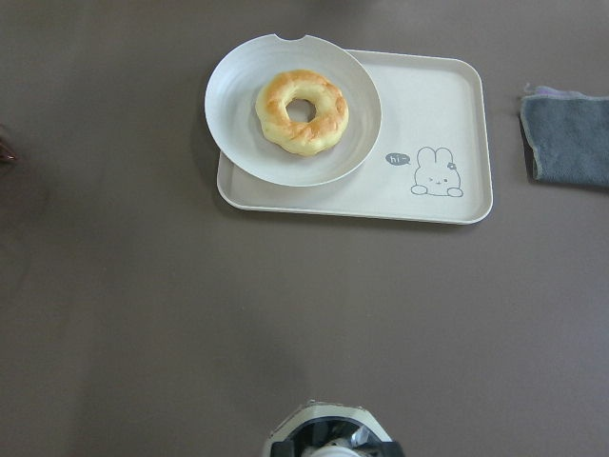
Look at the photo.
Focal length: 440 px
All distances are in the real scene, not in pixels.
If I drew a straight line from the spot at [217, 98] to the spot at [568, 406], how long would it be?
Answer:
487 mm
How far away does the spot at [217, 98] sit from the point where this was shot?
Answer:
493 mm
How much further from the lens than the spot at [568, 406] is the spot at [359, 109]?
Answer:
87 mm
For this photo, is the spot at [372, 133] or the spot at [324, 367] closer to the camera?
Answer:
The spot at [324, 367]
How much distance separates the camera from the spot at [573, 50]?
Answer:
588 mm
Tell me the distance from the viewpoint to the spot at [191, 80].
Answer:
534 mm
